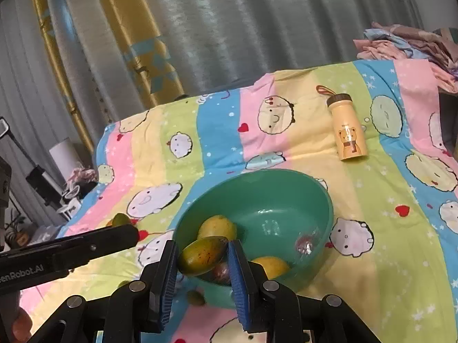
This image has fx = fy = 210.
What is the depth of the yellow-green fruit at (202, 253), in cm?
11.5
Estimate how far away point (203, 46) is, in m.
0.789
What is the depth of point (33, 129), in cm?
123.2
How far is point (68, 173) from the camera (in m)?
1.154
